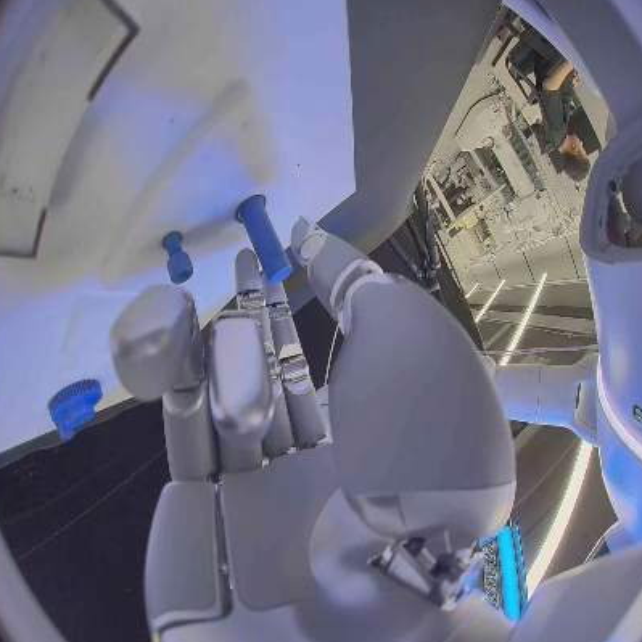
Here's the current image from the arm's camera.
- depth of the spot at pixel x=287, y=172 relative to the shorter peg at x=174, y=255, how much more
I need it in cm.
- 3.2 centimetres.
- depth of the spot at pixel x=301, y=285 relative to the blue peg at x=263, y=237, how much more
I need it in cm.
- 31.8 centimetres.
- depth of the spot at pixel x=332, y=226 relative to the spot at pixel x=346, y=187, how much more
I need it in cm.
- 6.3 centimetres.
